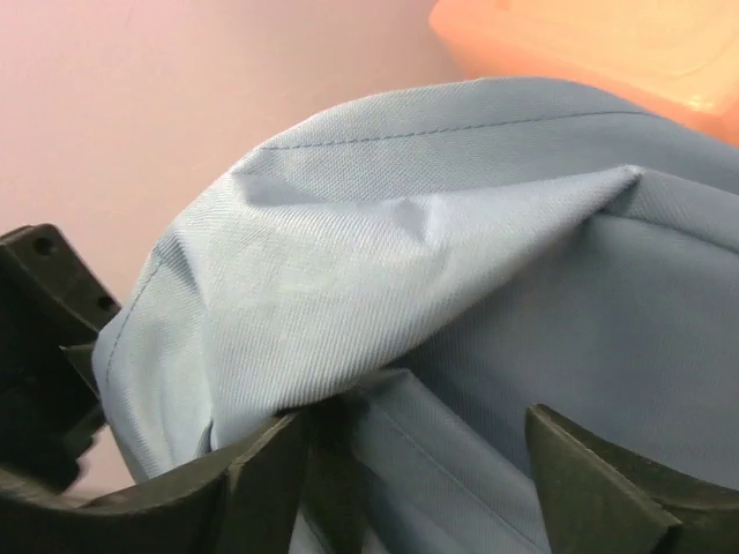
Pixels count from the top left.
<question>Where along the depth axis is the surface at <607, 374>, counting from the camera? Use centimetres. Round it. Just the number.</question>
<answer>15</answer>
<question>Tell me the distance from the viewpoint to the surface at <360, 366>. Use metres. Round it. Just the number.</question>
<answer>0.11</answer>
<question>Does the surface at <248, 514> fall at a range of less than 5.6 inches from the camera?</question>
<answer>Yes.</answer>
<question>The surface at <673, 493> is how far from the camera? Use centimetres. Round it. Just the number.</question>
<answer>7</answer>
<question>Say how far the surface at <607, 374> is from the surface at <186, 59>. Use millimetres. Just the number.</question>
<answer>574</answer>
